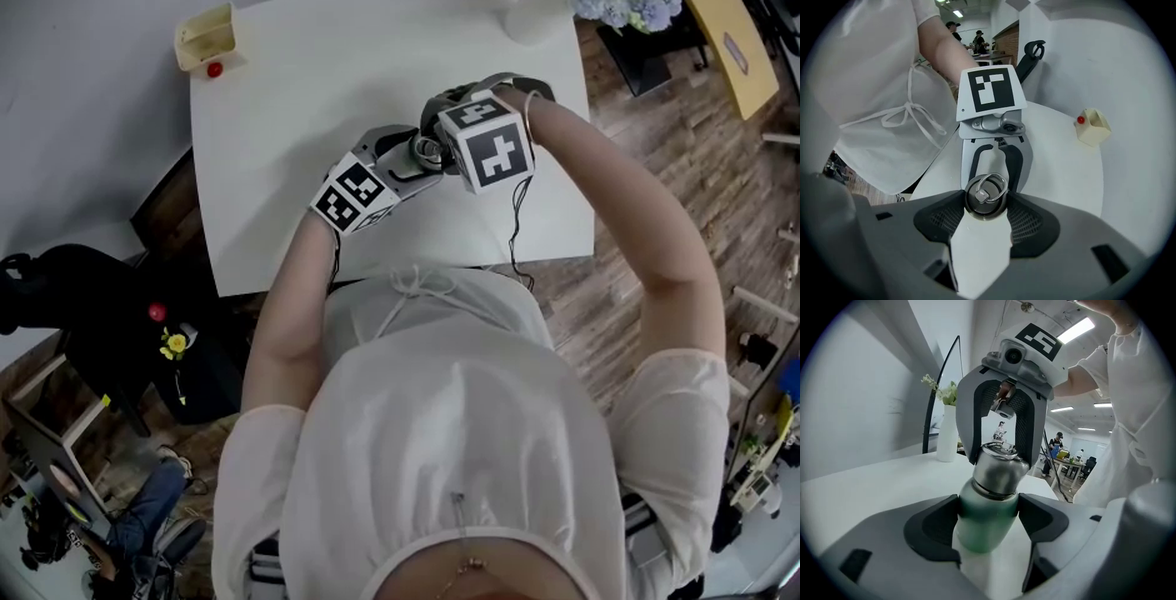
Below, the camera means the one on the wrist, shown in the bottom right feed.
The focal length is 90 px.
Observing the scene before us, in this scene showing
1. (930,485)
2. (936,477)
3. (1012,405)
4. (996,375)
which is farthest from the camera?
(936,477)

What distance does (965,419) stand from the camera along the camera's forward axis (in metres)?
0.08

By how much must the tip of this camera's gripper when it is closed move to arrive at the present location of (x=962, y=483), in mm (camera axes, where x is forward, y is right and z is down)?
(145, -83, 48)

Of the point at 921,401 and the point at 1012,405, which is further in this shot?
the point at 921,401

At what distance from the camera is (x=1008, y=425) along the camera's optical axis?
4.28 meters

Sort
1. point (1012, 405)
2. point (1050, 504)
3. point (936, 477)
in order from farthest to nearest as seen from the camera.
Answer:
point (936, 477)
point (1012, 405)
point (1050, 504)

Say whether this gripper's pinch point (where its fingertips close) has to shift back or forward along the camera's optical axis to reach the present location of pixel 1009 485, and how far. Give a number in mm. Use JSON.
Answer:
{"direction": "back", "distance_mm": 22}

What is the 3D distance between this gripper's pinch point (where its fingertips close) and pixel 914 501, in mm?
176

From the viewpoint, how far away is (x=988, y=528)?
0.294 feet

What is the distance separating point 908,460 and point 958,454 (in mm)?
264

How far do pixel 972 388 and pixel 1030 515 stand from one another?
0.15m

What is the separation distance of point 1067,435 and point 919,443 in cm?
643.7

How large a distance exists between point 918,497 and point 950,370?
3.049 ft

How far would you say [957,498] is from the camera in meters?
0.10

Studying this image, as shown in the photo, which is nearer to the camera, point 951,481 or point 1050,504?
point 1050,504

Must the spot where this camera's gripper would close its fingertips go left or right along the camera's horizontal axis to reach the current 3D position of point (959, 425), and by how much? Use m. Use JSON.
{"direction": "left", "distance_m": 0.035}

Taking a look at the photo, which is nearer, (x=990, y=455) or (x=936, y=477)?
(x=990, y=455)

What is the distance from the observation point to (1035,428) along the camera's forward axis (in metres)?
0.10

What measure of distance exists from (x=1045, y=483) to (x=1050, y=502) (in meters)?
0.37

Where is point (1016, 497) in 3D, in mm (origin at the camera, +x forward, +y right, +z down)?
(96, 34, 57)

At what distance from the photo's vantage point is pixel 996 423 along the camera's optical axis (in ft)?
14.35

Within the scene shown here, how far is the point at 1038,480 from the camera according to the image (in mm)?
385

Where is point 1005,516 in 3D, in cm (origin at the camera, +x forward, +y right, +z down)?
(9.0, 2.2, 7.9)

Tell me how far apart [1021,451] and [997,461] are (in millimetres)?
40

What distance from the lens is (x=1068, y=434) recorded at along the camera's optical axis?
162.49 inches

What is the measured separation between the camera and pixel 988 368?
87 mm

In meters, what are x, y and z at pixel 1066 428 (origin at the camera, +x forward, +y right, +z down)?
(4.137, 4.638, -1.326)
